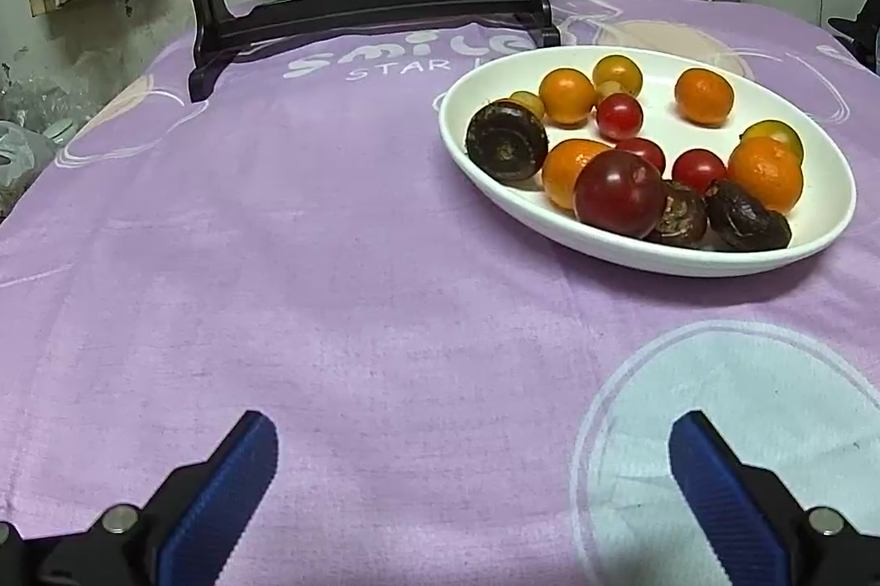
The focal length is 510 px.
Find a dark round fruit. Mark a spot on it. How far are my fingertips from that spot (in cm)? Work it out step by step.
Where the fingertips would meet: pixel (470, 404), depth ~ 13.1 cm
Dark round fruit: pixel (505, 136), depth ~ 24.7 cm
Forward = object depth - fingertip depth = 24.7 - 13.1 = 11.6 cm
Right of the fingertips ~ 1.7 cm
Down from the fingertips ~ -10.2 cm
Distance = sqrt(forward**2 + right**2 + down**2) = sqrt(11.6**2 + 1.7**2 + (-10.2)**2) = 15.5 cm
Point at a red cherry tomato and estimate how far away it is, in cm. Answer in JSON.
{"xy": [699, 170], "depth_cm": 24.5}
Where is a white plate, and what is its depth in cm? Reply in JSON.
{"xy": [827, 203], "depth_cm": 23.9}
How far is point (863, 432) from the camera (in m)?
0.160
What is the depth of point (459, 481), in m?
0.163
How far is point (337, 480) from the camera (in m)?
0.162
